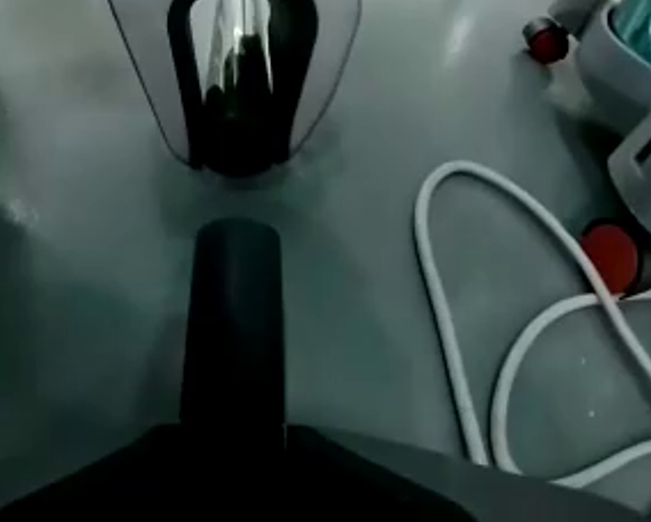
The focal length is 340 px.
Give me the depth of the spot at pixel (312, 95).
The distance from the camera to the spot at pixel (312, 95) is 6.2 in.
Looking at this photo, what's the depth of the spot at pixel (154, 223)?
The range from the camera to the spot at pixel (154, 223) is 6.5 in.
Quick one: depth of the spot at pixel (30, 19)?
The spot at pixel (30, 19) is at a depth of 10.6 in.
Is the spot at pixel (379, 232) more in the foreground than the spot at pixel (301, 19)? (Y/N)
N
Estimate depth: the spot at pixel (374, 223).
The estimated depth of the spot at pixel (374, 223) from the camera is 7.6 in.
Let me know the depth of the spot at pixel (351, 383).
The camera sees the spot at pixel (351, 383) at a depth of 5.8 in.
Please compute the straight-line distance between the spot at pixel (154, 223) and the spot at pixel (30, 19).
The direct distance between the spot at pixel (154, 223) and the spot at pixel (30, 19) works out to 15.5 in.
